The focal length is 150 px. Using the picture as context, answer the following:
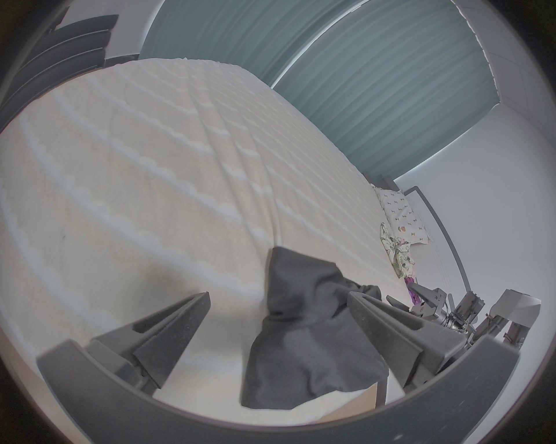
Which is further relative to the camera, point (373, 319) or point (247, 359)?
point (247, 359)

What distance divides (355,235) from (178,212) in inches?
17.58

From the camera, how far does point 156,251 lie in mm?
107

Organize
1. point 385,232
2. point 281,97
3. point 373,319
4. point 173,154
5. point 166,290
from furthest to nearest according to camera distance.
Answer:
point 281,97
point 385,232
point 173,154
point 166,290
point 373,319

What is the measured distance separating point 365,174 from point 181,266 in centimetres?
204.7

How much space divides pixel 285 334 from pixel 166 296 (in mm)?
109

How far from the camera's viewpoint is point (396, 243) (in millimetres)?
694

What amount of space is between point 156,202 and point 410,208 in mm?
1843

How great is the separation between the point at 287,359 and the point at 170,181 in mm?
216

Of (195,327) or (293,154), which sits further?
(293,154)

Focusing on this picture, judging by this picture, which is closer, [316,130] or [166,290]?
[166,290]

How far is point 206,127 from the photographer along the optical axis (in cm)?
21.7

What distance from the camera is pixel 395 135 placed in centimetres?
121.2

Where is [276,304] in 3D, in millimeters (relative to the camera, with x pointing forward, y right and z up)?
(140, 0, -83)

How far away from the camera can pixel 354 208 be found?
0.551 metres

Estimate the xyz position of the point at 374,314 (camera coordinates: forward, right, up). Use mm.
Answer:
(61, 50, -48)

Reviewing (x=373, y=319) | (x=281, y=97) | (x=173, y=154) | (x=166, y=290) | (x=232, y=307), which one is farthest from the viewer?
(x=281, y=97)

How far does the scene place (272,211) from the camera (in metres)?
0.225

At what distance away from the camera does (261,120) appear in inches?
15.35

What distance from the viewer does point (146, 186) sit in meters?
0.122

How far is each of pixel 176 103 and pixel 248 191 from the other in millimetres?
221

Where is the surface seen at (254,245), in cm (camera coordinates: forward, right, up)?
(17.7, -2.7, -2.8)

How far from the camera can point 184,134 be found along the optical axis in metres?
0.181
